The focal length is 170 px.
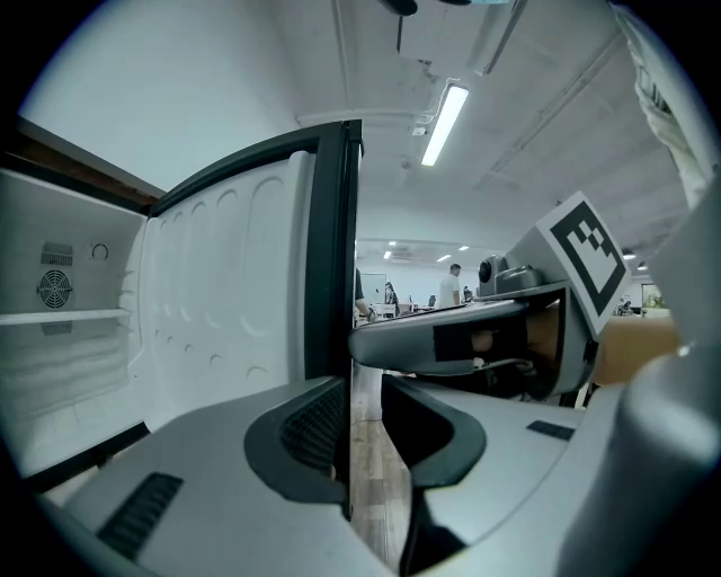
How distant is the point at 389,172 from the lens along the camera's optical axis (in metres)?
2.439

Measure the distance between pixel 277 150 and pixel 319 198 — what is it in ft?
0.243

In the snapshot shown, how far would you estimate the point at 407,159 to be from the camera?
6.883 feet

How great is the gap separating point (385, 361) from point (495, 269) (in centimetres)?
10.9

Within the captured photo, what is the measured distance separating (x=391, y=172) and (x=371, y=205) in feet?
2.182

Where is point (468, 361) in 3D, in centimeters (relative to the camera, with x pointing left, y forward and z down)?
(-5.2, 7.3, 3.5)

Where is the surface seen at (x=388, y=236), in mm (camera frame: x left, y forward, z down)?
(-453, 2970, -982)

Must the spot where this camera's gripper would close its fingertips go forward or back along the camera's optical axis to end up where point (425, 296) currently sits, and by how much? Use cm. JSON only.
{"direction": "forward", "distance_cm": 410.7}

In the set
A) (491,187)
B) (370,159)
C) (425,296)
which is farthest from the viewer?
(425,296)

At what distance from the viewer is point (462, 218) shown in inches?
110.90

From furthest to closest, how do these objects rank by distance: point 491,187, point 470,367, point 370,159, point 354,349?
point 491,187, point 370,159, point 354,349, point 470,367

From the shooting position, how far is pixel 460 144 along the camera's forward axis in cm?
174.5

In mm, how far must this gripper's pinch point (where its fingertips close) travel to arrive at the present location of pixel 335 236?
94

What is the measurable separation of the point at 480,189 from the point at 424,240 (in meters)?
1.584

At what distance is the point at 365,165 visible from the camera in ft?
7.496

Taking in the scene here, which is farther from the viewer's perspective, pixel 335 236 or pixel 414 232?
pixel 414 232

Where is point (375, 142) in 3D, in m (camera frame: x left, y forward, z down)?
(-0.167, 1.814, -1.939)

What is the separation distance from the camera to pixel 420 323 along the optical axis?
84mm

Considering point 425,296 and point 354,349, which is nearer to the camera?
point 354,349

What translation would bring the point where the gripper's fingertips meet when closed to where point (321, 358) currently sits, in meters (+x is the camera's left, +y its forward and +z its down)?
(0.036, -0.001, -0.007)

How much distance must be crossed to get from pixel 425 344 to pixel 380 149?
8.896 ft

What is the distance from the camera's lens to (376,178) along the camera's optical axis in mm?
2619

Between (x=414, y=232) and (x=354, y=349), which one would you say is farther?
(x=414, y=232)

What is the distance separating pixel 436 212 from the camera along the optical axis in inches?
111.34

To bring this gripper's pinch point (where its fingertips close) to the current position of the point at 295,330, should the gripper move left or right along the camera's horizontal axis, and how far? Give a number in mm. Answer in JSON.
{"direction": "left", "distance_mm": 55}

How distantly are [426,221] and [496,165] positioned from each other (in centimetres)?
156.0

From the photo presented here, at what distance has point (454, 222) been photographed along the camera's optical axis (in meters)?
2.851
